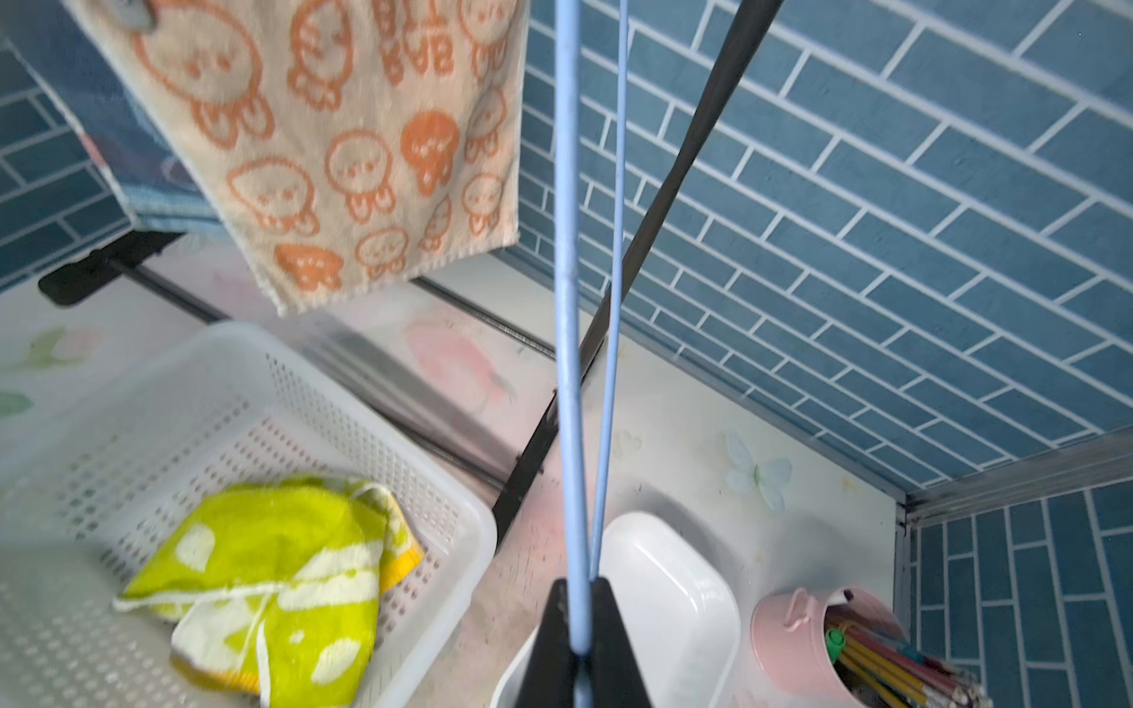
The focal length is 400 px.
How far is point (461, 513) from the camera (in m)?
0.37
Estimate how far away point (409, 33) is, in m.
0.26
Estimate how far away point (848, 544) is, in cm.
54.7
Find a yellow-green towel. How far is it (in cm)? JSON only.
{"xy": [277, 566], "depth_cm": 35.2}
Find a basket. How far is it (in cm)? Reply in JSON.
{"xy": [226, 414], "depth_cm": 41.7}
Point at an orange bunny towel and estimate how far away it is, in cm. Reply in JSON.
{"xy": [336, 114], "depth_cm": 26.6}
